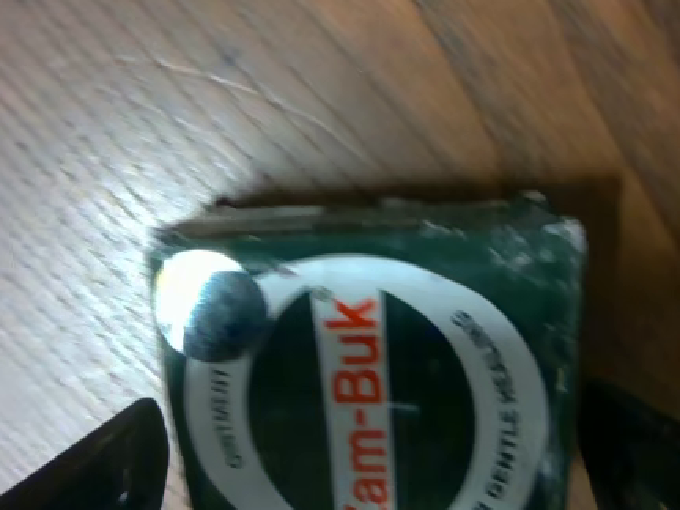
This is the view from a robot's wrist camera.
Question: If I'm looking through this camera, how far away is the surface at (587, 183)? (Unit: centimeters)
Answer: Roughly 8.6 centimeters from the viewpoint.

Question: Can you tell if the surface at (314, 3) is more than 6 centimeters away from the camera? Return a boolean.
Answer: true

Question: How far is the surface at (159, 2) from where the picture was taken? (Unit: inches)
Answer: I'd estimate 3.5 inches.

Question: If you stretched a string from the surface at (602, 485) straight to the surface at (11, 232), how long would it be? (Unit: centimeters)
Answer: Best guess: 11.9 centimeters.

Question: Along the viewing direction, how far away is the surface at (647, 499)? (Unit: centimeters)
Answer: About 6.6 centimeters from the camera.

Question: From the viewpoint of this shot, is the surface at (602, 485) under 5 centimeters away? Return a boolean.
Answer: false

